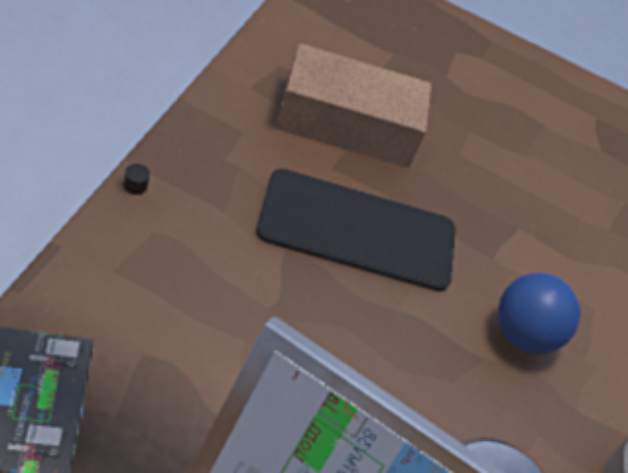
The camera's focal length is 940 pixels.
**I want to know how far the box at x=355, y=105 is from the camera. I need it in m.**
0.712 m.

**Along the viewing direction, how far away is the phone at x=357, y=229 in m?**
Depth: 0.682 m.

**Who's closer to the camera, pixel x=8, y=194 or the ball at x=538, y=314?**
The ball at x=538, y=314, I think.

**Tell me the distance between the camera and pixel x=314, y=410. I need it in m.**
Estimated at 0.384 m.

**Pixel x=63, y=422 is how far from the camera in m?**
The depth is 0.516 m.

**How far back from the lens is pixel x=296, y=119 in m?**
Roughly 0.725 m.

**How much extra distance from the camera does pixel x=101, y=83 have compared with pixel x=378, y=121 in m?**
My estimate is 1.312 m.

**what is distance of pixel x=119, y=136 to the camera
I need it in m.**
About 1.944 m from the camera.

